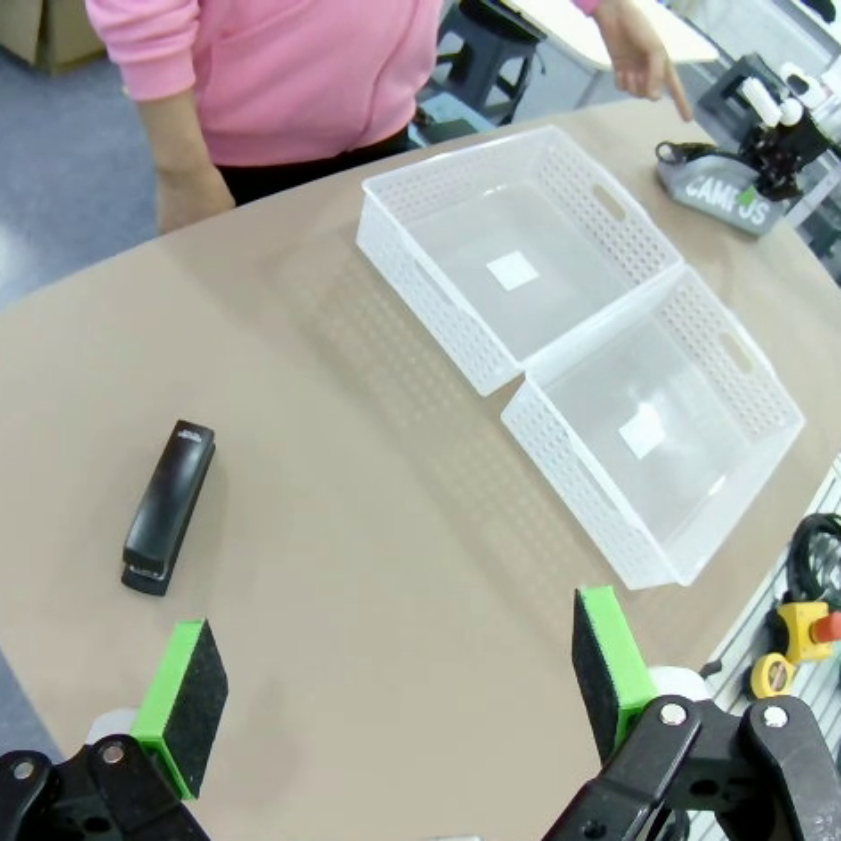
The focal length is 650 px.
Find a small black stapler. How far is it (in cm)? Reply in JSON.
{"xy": [168, 506], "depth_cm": 40.2}
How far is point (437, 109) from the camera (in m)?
1.453
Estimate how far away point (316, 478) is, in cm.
49.1
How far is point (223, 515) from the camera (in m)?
0.462
